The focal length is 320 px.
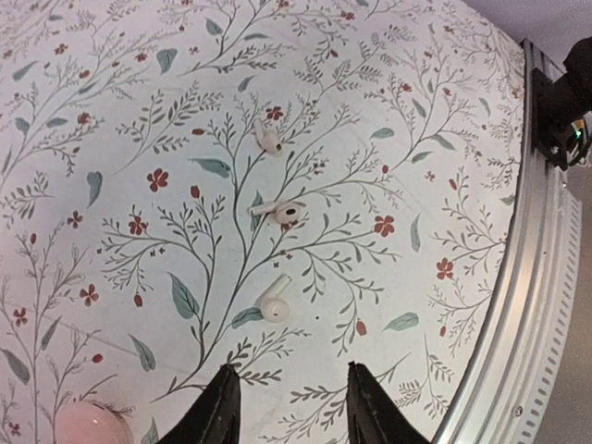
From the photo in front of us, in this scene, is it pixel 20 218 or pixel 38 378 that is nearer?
pixel 38 378

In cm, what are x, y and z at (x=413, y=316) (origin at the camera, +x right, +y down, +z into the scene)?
(8.8, 7.2, 21.2)

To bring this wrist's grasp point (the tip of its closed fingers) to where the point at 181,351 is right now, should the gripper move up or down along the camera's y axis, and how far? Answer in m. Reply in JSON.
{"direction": "down", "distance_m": 0.032}

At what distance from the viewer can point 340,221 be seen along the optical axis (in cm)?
22.4

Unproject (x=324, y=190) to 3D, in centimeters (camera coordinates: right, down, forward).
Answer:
(2.3, -2.0, 23.0)

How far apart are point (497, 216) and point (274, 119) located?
0.733 feet

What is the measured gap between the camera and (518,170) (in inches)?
11.28

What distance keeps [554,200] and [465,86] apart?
6.84 inches

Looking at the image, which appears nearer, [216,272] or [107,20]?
[216,272]

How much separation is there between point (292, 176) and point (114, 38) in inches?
8.96

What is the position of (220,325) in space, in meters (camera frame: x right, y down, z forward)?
(-0.045, 0.067, 0.187)

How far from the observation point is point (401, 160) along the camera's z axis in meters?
0.253

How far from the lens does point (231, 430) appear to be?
0.079 metres

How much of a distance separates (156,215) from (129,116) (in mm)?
89

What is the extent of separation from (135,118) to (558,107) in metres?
0.484

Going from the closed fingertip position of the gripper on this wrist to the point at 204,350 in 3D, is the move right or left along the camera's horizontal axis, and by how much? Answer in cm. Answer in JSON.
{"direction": "left", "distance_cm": 5.5}

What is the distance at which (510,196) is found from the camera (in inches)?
10.66

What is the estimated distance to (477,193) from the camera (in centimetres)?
26.1

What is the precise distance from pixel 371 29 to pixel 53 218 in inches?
14.22

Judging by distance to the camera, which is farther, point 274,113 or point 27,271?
point 274,113

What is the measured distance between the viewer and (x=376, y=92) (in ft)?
0.898

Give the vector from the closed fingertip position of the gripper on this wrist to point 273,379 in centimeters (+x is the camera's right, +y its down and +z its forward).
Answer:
(-1.3, 5.1, 8.8)

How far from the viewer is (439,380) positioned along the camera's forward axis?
0.655ft

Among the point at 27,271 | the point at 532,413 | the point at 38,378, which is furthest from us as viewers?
the point at 532,413

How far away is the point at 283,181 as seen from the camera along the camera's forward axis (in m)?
0.225

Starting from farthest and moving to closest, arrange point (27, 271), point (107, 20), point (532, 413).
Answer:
point (107, 20), point (532, 413), point (27, 271)

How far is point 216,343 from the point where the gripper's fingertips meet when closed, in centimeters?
10.4
